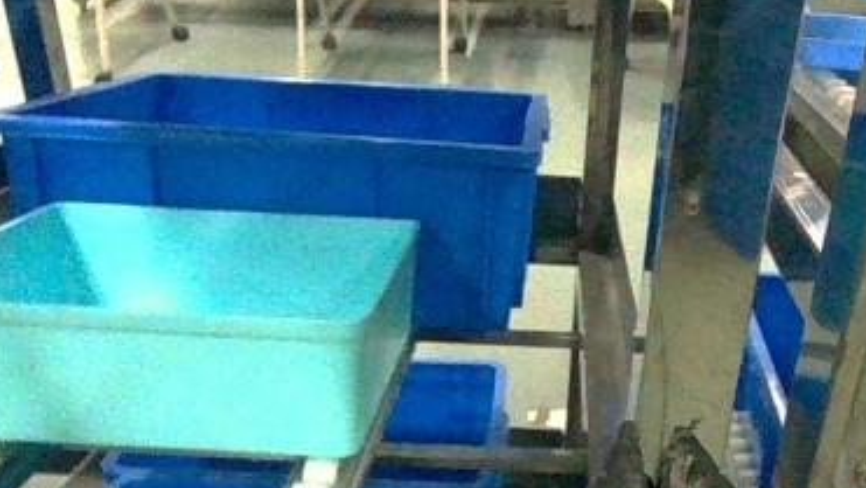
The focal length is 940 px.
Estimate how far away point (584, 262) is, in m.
0.99
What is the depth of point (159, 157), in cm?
81.8
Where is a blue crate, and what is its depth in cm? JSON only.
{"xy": [414, 173], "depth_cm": 82.2}
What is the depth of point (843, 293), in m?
0.38
